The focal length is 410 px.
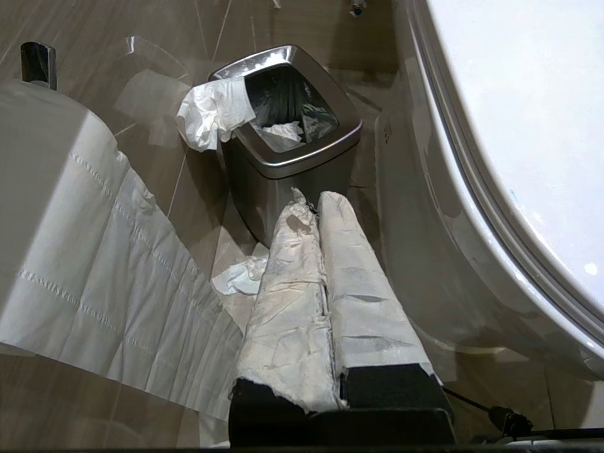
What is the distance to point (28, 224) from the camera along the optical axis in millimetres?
142

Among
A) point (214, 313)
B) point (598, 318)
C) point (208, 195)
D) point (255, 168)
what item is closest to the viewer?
point (598, 318)

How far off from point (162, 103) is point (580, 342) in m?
0.486

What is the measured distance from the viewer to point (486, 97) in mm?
404

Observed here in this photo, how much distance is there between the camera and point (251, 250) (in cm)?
83.7

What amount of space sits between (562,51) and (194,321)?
44.9 centimetres

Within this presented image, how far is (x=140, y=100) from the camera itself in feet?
1.409

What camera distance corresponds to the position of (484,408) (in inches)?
25.43

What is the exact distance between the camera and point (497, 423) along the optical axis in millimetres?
550

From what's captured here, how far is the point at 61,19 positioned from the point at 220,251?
0.590 m

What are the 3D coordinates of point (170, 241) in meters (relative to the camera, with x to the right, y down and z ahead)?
(-0.089, 0.010, 0.269)

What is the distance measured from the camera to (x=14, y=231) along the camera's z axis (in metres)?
0.139

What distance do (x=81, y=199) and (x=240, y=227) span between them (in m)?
0.701

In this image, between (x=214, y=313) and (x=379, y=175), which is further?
(x=379, y=175)

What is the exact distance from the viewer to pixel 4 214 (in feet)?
0.455

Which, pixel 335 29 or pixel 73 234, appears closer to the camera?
pixel 73 234

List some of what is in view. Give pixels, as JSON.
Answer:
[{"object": "waste bin", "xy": [289, 135]}]

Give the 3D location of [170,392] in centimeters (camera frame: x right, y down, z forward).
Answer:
(-10.0, 12.6, 30.1)
